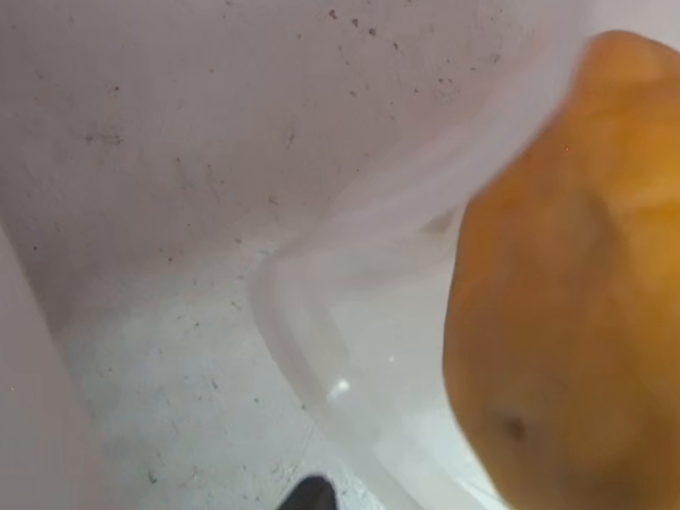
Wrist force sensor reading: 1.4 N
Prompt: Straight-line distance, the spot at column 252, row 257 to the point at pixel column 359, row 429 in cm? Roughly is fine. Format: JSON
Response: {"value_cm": 5}

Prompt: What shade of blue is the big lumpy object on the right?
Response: It's orange, not blue

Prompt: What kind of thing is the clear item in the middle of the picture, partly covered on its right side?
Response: A clear plastic container

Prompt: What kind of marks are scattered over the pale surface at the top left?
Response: Small dark specks

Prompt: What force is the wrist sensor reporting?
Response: 1.4 N

